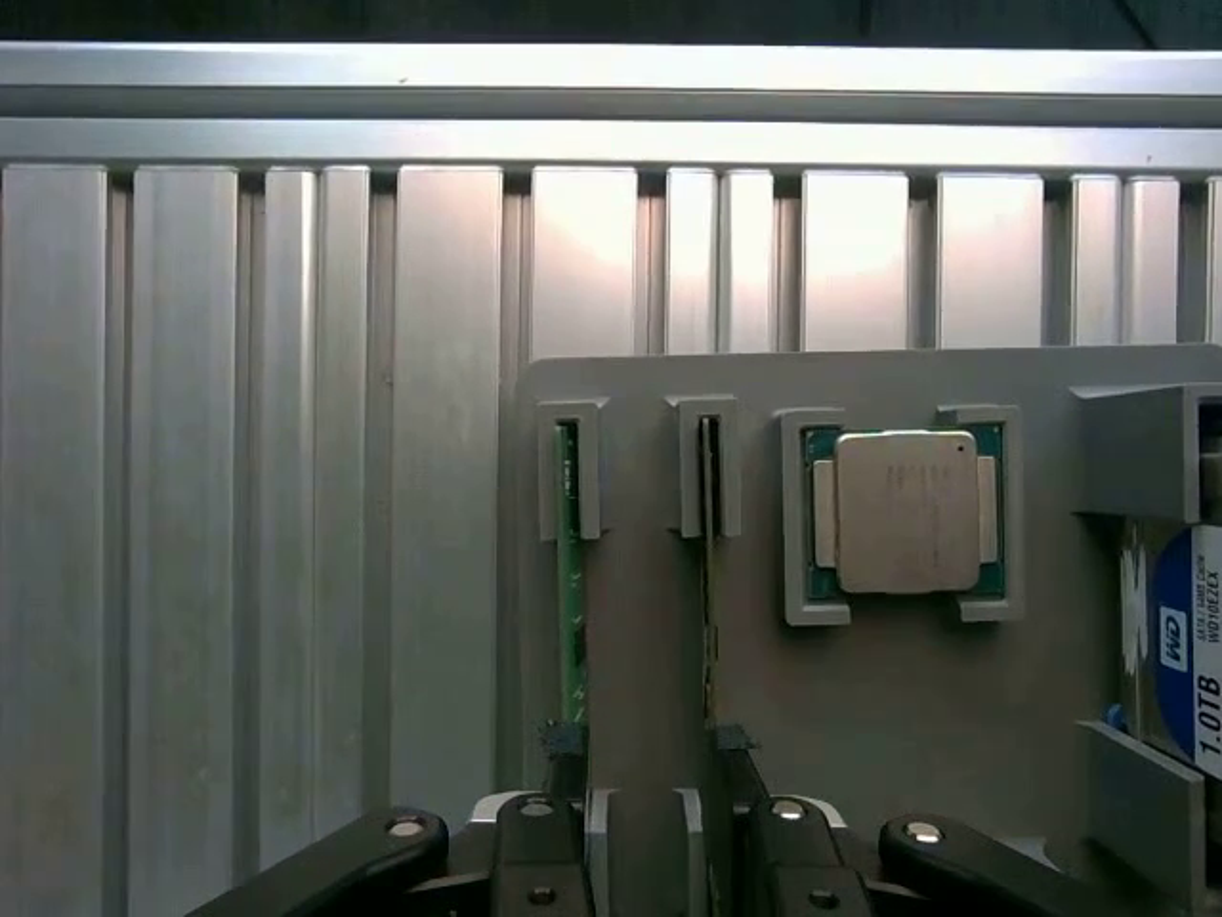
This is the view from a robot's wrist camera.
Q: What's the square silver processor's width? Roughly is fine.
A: 4cm
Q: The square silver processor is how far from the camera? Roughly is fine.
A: 20cm
